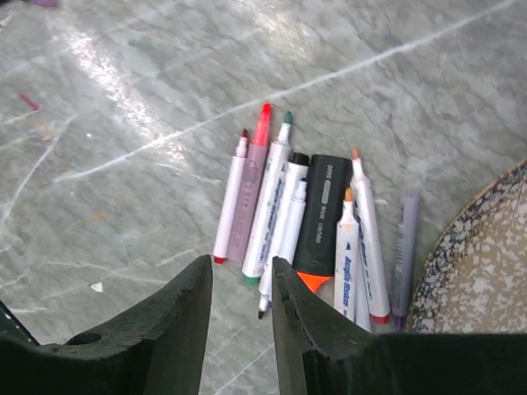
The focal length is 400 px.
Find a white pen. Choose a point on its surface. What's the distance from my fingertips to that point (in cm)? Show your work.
Where the fingertips would meet: at (239, 266), depth ~ 14.9 cm
White pen: at (220, 249), depth ~ 26.0 cm
Forward = object depth - fingertip depth = 26.0 - 14.9 = 11.1 cm
Right of the fingertips ~ -1.6 cm
Down from the fingertips ~ 0.3 cm
Distance = sqrt(forward**2 + right**2 + down**2) = sqrt(11.1**2 + (-1.6)**2 + 0.3**2) = 11.2 cm
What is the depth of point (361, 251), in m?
0.249
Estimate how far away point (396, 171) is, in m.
0.243
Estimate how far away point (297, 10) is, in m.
0.235
